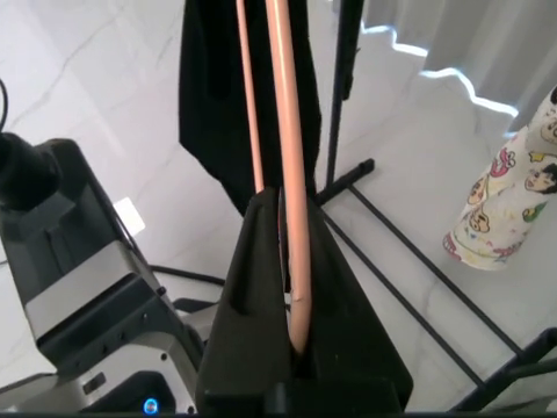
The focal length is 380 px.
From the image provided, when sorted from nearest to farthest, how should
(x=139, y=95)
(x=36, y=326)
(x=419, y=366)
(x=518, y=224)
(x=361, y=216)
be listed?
(x=36, y=326)
(x=518, y=224)
(x=419, y=366)
(x=361, y=216)
(x=139, y=95)

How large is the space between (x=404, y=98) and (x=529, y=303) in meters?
0.838

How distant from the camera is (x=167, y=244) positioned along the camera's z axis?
1.277 meters

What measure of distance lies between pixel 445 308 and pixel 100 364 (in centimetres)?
102.7

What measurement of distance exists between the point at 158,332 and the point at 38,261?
0.602 ft

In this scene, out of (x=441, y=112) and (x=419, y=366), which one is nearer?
(x=419, y=366)

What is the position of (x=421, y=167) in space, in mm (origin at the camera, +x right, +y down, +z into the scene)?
(504, -146, 1385)

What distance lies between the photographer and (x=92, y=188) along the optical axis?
0.493m

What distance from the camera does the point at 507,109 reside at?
4.557 feet

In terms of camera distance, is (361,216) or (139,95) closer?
(361,216)

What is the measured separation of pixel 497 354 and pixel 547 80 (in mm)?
811

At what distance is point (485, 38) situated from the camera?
130.1 cm

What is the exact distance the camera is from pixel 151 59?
1682 mm

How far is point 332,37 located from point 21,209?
5.168 ft

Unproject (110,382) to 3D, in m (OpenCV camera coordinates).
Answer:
(-0.184, 0.191, 0.398)

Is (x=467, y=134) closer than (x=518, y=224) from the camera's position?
No

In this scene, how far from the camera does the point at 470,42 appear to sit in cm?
137.8

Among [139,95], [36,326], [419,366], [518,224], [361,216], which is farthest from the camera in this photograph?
[139,95]

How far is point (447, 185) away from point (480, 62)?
1.467 feet

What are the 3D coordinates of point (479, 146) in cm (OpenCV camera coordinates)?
(70.9, -22.0, 139.7)

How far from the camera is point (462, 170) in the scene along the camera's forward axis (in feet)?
4.471

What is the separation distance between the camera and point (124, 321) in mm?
435

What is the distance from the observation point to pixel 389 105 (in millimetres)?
1522
